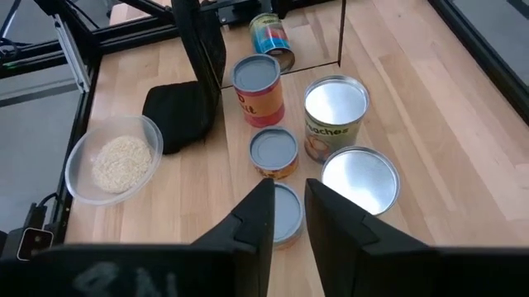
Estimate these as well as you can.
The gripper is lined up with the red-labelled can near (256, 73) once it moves 20 mm to the left and 25 mm up.
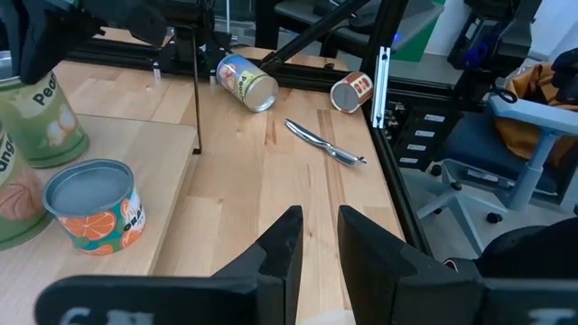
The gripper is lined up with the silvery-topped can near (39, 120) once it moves 253 mm to the left and 1 mm up.
